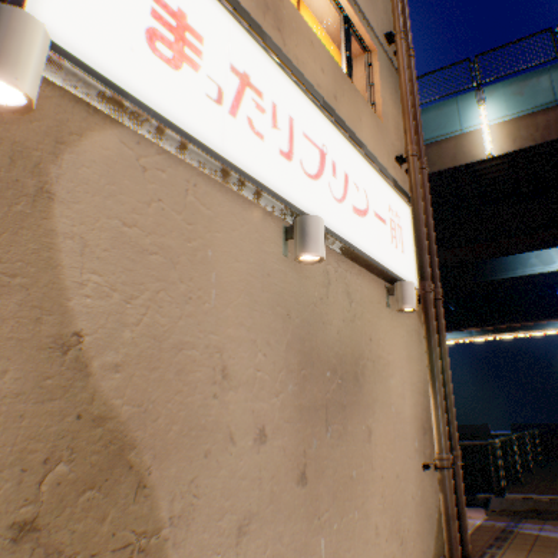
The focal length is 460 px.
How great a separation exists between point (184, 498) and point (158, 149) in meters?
2.31

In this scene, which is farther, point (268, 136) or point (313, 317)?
point (313, 317)

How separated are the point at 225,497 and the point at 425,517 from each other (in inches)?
168

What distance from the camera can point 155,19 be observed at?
10.2ft

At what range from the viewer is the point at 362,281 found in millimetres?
5904

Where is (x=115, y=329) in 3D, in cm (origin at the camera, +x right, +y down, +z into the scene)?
(-93, 28, 282)

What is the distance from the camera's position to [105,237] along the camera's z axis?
2.84 metres

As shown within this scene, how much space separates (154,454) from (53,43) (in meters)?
2.36

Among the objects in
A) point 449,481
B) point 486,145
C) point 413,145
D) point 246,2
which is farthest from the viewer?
point 486,145

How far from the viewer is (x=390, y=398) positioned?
19.9 feet

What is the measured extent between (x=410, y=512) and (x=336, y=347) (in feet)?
8.81

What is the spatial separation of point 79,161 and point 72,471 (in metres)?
1.67

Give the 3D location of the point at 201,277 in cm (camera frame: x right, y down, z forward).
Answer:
(-55, -2, 347)

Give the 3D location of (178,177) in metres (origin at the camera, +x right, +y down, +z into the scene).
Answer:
(-0.72, -0.76, 3.42)

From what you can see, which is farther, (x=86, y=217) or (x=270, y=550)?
(x=270, y=550)

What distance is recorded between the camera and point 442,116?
47.7 ft

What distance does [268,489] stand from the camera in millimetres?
3744

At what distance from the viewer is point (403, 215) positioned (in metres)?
7.13

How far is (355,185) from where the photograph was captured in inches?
221

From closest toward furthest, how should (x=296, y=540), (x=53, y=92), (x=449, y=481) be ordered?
(x=53, y=92)
(x=296, y=540)
(x=449, y=481)

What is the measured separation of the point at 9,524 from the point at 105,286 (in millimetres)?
1190

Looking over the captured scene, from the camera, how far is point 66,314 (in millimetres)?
2586

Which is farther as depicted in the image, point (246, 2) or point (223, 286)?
point (246, 2)
